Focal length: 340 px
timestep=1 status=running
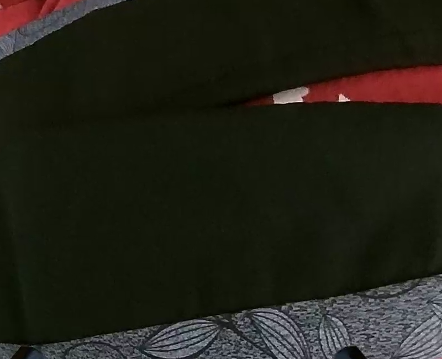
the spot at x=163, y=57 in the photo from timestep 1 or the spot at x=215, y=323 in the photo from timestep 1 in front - The spot at x=215, y=323 in the photo from timestep 1.
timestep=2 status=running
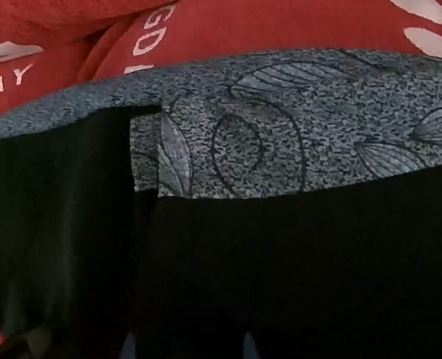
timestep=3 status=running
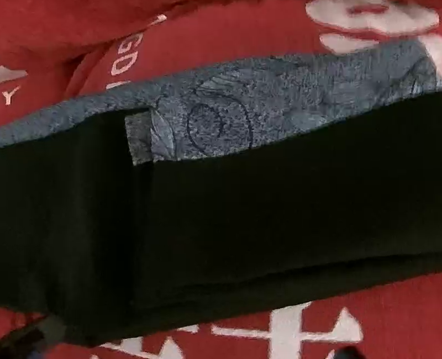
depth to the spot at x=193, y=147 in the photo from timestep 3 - 22 centimetres.
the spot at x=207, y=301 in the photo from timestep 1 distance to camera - 18 centimetres.
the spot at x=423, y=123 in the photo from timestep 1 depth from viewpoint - 19 centimetres.
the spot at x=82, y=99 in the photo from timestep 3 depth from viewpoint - 28 centimetres.
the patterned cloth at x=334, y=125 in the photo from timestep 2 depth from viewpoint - 13 centimetres.
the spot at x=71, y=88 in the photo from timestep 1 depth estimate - 24 centimetres.
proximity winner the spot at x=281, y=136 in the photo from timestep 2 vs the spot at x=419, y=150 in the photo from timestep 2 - The spot at x=419, y=150 in the photo from timestep 2.
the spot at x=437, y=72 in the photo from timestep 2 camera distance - 12 centimetres.
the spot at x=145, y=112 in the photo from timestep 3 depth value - 25 centimetres.
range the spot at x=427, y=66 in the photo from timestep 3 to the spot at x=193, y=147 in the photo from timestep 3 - 17 centimetres.
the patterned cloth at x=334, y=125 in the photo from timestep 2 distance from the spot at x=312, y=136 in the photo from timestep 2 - 1 centimetre.
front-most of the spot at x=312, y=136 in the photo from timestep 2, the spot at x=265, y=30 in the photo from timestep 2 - The spot at x=312, y=136 in the photo from timestep 2.
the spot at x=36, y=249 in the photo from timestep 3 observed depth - 26 centimetres.
